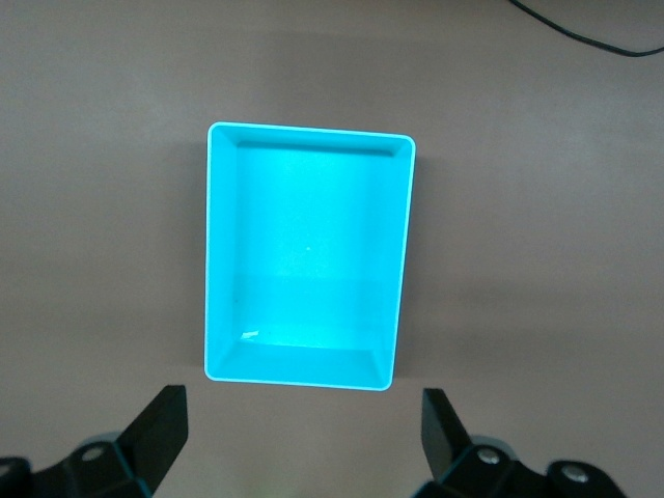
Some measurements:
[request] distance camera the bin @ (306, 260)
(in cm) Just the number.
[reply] 58.1
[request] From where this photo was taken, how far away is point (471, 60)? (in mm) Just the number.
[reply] 542
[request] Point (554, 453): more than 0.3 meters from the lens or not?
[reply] yes
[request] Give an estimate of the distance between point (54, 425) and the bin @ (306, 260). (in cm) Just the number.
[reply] 48.2
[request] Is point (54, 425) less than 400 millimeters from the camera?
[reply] no
